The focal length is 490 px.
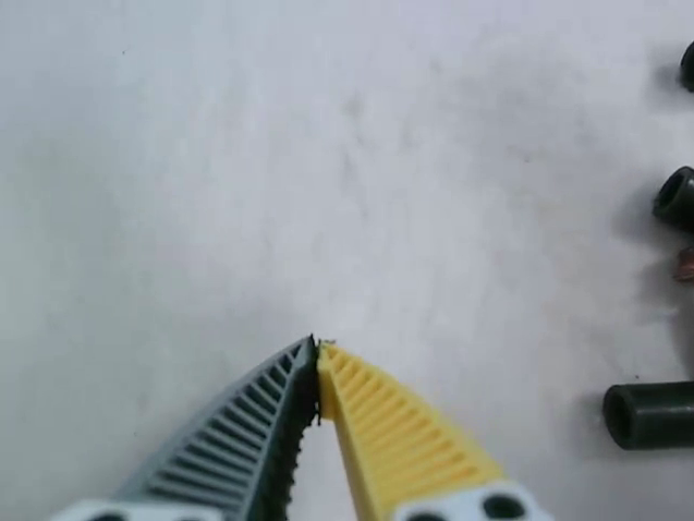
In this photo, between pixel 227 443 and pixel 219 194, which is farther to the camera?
pixel 219 194

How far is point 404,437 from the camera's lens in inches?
3.76

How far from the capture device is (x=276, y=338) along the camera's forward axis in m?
0.153

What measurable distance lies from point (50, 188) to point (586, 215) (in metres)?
0.180

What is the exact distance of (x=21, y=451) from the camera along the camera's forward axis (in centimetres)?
14.8

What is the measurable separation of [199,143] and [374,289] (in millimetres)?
79

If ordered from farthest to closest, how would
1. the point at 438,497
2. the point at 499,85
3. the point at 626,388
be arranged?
the point at 499,85 → the point at 626,388 → the point at 438,497

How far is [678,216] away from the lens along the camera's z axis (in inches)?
6.01

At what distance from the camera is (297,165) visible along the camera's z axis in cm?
16.7

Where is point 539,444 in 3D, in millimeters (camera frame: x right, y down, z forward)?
(56, 54, 144)

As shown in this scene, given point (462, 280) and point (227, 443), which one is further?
point (462, 280)

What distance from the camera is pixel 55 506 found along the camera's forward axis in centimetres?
14.3

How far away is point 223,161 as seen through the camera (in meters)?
0.169

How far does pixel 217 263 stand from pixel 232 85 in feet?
0.214

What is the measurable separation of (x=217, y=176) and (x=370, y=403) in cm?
9.9

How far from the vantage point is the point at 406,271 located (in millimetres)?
157

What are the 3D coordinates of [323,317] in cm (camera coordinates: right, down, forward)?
(-0.8, 1.8, 15.4)

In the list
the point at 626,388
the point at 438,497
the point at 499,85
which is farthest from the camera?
the point at 499,85

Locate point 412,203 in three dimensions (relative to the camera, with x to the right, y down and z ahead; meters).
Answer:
(0.022, -0.019, 0.163)

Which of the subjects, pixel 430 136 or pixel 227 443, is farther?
pixel 430 136

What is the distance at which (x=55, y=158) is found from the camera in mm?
172

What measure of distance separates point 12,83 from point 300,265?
0.424 ft

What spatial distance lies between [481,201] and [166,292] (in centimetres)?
10.7
